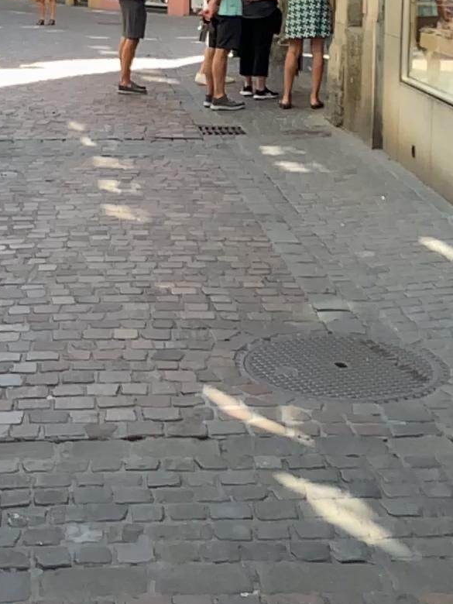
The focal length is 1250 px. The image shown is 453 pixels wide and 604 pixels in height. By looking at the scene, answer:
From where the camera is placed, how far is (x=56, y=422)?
3.78m

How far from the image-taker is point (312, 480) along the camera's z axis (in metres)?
3.44

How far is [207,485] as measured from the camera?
3.39 m

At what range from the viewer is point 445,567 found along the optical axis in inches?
118
